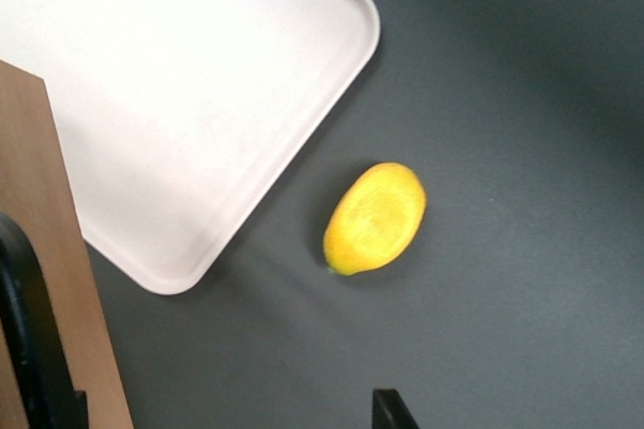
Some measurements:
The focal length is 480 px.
<question>How long would the lemon be if I held it up to a ruler?
[A] 8.5 cm
[B] 4.0 cm</question>
<answer>[A]</answer>
<question>To pick up the lemon, how wide is it across?
[A] 5.3 cm
[B] 8.8 cm</question>
<answer>[A]</answer>
<question>how far is it the lemon seen at (376, 220) to the tray seen at (192, 57)
[A] 120.4 cm
[B] 64.3 cm
[C] 18.3 cm
[D] 34.3 cm</question>
<answer>[C]</answer>
